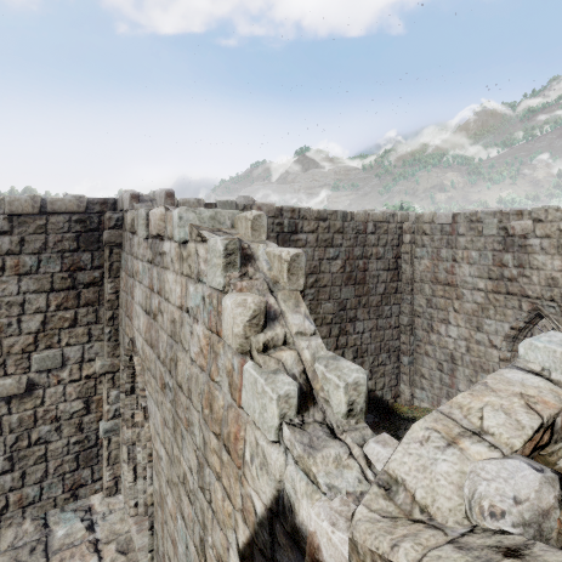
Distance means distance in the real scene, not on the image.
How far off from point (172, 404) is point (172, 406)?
2 cm

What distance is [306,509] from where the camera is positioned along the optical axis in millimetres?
2340

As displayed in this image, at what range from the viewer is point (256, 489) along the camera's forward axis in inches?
115

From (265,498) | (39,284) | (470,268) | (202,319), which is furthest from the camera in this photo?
(470,268)

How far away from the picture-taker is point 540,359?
5.58 feet

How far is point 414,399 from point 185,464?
37.2 feet

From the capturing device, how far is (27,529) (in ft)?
29.0

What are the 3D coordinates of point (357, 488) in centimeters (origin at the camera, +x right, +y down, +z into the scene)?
(43, 114, 228)

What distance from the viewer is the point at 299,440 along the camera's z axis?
248 centimetres

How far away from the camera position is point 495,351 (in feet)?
37.4

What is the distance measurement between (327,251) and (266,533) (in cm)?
968

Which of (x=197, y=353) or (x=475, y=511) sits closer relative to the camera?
(x=475, y=511)

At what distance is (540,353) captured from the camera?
5.57ft

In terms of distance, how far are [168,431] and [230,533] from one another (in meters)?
2.23

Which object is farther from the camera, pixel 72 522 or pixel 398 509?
pixel 72 522

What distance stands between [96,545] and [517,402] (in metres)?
9.45

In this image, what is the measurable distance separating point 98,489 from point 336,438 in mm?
9392

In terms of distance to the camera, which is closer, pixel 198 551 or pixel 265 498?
pixel 265 498

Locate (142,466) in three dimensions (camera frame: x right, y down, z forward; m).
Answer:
(-2.85, 3.79, 8.63)

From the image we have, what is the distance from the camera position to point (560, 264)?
31.1ft

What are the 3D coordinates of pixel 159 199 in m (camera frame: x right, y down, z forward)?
(-2.26, -1.55, 7.26)

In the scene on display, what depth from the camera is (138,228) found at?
623 cm

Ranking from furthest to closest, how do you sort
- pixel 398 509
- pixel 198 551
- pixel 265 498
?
pixel 198 551 → pixel 265 498 → pixel 398 509
